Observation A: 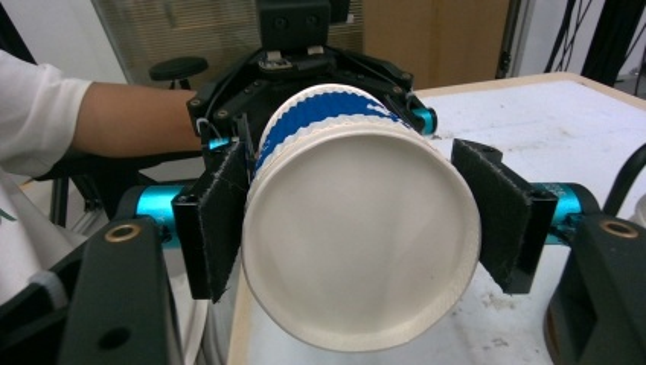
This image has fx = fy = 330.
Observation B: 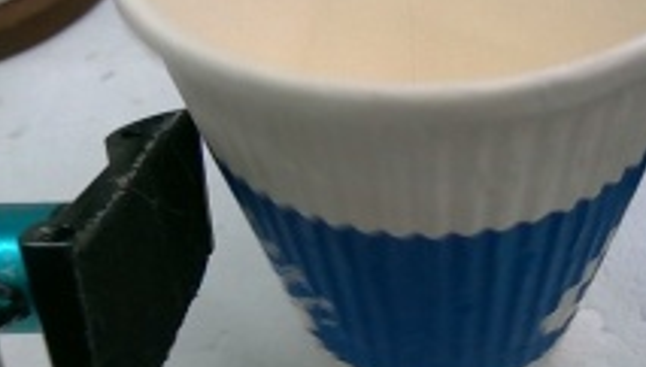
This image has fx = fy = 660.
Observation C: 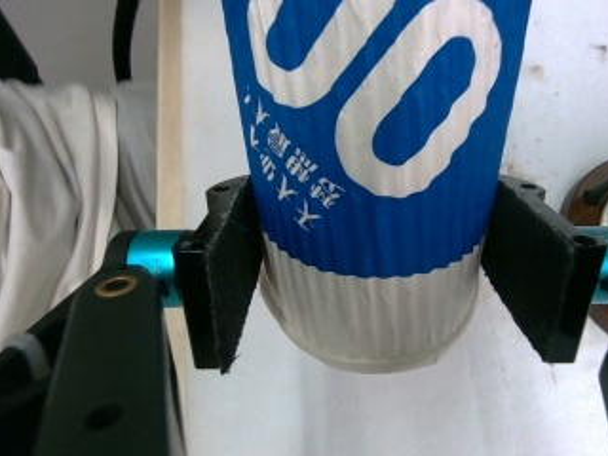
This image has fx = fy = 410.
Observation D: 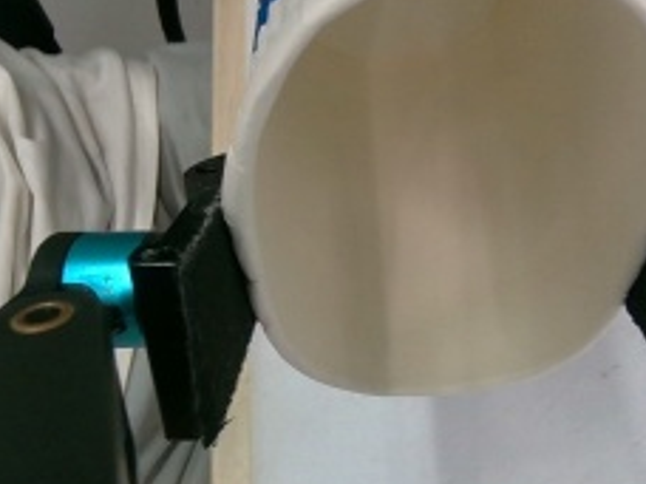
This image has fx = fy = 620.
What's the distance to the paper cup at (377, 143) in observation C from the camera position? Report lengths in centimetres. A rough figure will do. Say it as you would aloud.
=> Eight centimetres.
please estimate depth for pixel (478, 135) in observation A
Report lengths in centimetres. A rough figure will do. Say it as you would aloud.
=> Forty-two centimetres.
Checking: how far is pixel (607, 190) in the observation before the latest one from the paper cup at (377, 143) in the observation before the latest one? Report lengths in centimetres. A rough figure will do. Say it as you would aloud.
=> Seventeen centimetres.
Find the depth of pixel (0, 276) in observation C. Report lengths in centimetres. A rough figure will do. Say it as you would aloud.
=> Twenty-four centimetres.
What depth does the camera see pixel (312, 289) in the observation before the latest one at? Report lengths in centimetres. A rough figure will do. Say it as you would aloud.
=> Ten centimetres.
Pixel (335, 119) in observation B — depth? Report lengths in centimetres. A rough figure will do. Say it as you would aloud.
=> Six centimetres.
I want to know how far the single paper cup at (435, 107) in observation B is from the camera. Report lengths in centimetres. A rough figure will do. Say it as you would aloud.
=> Six centimetres.
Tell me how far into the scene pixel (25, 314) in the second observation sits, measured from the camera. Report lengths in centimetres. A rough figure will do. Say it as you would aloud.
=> Eight centimetres.
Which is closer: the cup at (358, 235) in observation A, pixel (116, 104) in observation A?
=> The cup at (358, 235) in observation A.
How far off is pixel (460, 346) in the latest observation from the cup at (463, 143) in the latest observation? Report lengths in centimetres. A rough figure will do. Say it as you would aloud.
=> Four centimetres.
